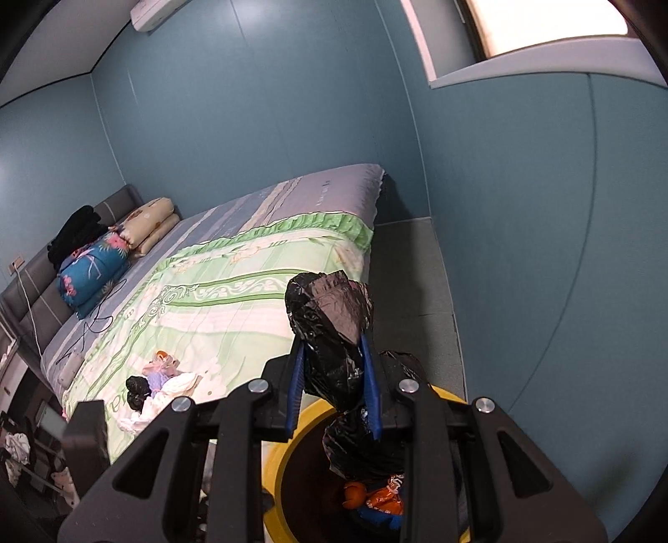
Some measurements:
Depth estimate for the spot at pixel <372, 450>, please.
(A) 13 centimetres
(B) 9 centimetres

B

Give the depth of the spot at pixel <247, 173> relative to the camera.
(A) 171 centimetres
(B) 103 centimetres

A

Looking at this photo, what's the depth of the spot at pixel <306, 138>?
(A) 150 centimetres
(B) 546 centimetres
(C) 286 centimetres

A

What depth would a depth sensor at the camera report for the spot at pixel <203, 248>?
(A) 106 centimetres
(B) 56 centimetres

A

the camera and the spot at pixel <299, 108> less than 300 centimetres apart?
(A) Yes
(B) No

A

Can you tell how far the spot at pixel <191, 381> is from the camera?
(A) 39 centimetres
(B) 18 centimetres
(C) 85 centimetres
(D) 183 centimetres

A

What's the depth of the spot at pixel <189, 81> in this frame?
(A) 128 centimetres
(B) 247 centimetres
(C) 474 centimetres

A

